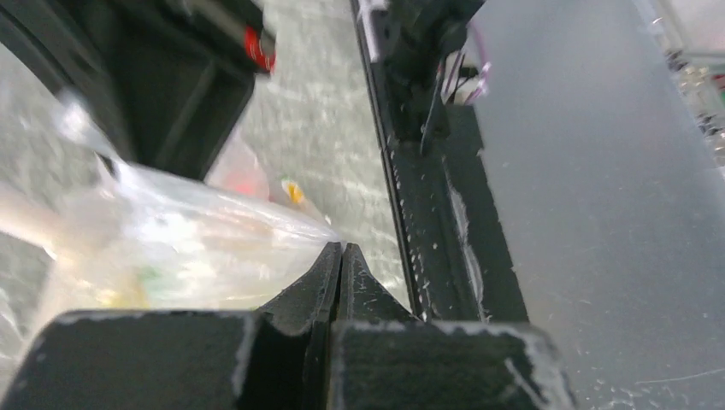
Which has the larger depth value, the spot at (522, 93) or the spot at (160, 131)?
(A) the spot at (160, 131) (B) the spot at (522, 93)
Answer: B
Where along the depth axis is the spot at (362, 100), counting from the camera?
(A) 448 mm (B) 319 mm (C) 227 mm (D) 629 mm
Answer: A
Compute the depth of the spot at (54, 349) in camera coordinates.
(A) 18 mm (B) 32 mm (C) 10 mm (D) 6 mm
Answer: B
